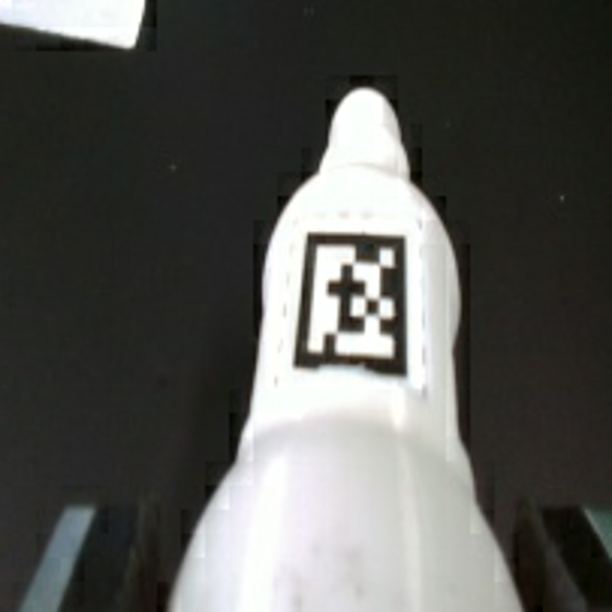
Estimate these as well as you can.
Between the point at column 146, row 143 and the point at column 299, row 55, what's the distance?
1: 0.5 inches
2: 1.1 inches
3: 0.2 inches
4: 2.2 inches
4: 2.2 inches
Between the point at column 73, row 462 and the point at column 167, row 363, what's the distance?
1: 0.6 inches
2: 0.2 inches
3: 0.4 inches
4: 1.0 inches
4: 1.0 inches
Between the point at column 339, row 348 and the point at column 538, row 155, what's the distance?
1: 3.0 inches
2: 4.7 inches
2: 4.7 inches
